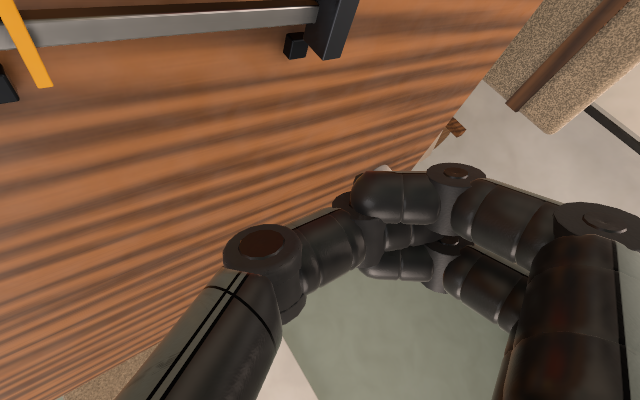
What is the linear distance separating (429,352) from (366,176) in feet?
12.136

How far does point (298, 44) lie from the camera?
1.048 ft

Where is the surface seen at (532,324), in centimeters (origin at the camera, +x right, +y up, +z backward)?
(3.4, -2.0, -5.1)

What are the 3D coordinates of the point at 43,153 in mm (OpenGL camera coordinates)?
(-235, 39, -272)

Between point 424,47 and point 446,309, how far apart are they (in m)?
3.655

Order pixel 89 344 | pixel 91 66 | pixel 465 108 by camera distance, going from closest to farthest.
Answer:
1. pixel 91 66
2. pixel 89 344
3. pixel 465 108

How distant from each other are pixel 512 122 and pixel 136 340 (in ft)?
9.371

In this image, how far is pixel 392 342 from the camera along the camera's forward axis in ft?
10.561

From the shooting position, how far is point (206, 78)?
0.306 metres

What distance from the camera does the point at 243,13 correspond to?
0.770 feet

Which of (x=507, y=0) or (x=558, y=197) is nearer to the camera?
(x=507, y=0)

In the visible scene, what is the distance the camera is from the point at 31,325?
46.3 cm

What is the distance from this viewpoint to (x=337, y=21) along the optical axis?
26.3 cm

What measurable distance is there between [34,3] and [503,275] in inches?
11.21

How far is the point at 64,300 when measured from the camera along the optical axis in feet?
1.514

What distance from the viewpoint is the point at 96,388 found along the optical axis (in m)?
1.355

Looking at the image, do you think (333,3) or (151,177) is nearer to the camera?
(333,3)

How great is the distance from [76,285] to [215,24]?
424 mm

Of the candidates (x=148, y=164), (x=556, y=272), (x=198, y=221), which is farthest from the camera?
(x=198, y=221)

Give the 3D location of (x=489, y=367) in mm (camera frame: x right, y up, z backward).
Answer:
(1769, -1748, -3341)

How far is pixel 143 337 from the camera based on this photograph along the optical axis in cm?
77.8

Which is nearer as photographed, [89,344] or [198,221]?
[198,221]

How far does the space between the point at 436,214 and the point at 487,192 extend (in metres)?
0.014
